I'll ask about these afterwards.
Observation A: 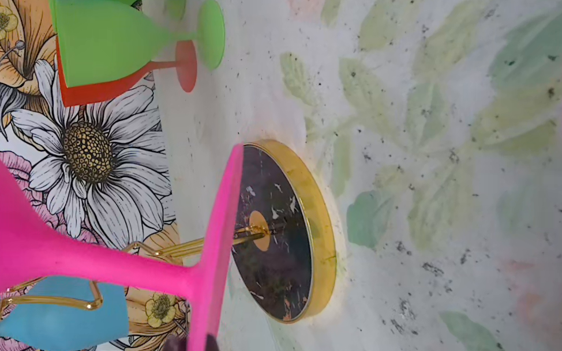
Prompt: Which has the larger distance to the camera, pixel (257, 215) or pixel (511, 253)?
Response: pixel (257, 215)

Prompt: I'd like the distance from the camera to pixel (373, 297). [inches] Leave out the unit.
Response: 11.8

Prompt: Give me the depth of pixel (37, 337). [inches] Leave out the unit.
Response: 13.1

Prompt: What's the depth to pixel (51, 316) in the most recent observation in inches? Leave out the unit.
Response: 13.1

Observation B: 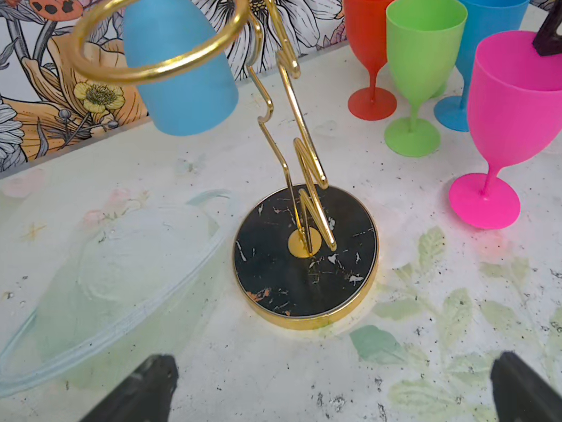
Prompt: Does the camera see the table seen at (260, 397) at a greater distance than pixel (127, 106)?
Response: No.

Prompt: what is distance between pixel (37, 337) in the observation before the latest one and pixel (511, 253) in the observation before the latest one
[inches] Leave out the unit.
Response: 14.4

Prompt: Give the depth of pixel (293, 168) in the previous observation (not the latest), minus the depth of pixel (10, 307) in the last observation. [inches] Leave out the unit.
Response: -4.3

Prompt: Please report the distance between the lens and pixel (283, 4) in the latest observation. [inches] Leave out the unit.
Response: 22.9

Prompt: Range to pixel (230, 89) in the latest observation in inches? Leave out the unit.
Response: 12.8

